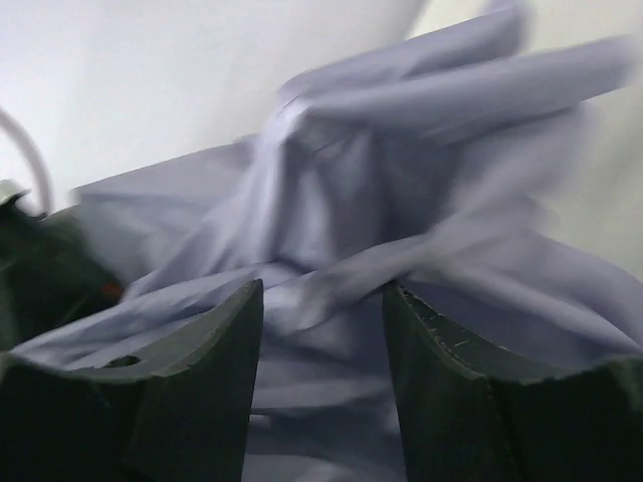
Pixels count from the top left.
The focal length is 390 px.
- Estimate the depth separation of the spot at pixel 565,40 relative to the spot at pixel 122,369. Use inches.
= 14.7
- Estimate the depth separation of the spot at pixel 155,80 relative to the spot at pixel 239,250. Use inches.
= 16.8
- Estimate the depth separation of the spot at pixel 94,275 relative to the spot at pixel 499,143. Use inches.
= 2.0
